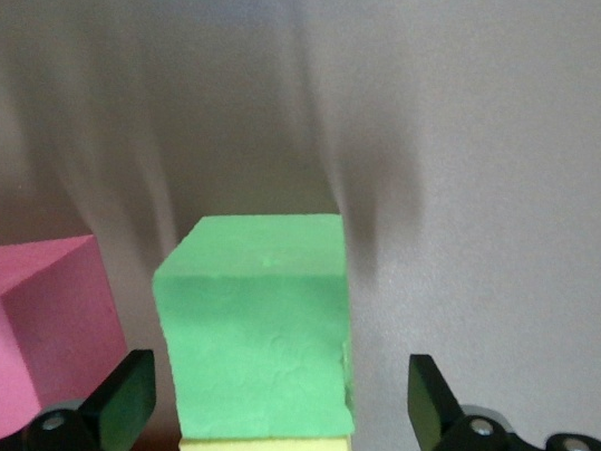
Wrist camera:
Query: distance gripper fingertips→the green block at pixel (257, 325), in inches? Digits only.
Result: 1.8
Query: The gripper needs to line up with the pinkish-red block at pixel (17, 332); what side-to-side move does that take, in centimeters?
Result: left: 8.5
